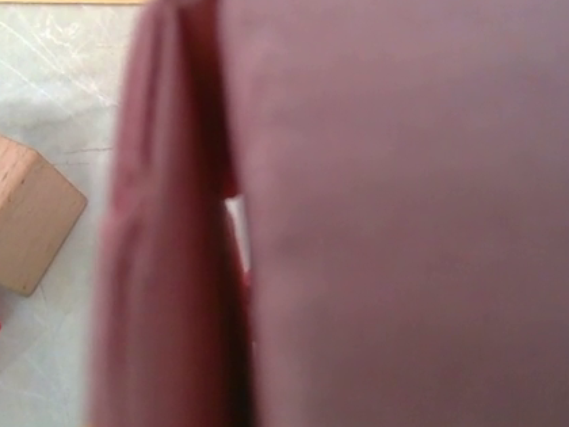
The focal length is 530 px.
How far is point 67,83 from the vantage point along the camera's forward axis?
0.157 m

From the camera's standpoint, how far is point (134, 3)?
0.543 feet

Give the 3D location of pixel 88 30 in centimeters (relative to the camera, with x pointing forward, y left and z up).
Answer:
(16.3, 6.2, 5.8)

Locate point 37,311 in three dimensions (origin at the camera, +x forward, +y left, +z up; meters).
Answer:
(0.132, 0.063, -0.025)

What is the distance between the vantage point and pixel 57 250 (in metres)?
0.137

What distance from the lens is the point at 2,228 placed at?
11.3cm

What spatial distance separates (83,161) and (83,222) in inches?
0.73

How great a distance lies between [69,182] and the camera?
0.427 feet

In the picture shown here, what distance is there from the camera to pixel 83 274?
135 mm

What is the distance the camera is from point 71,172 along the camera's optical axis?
5.73 inches

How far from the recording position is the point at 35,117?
153 millimetres

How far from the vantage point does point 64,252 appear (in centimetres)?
13.7

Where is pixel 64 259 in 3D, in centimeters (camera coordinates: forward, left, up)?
(13.7, 5.8, -1.2)

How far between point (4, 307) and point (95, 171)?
0.042m
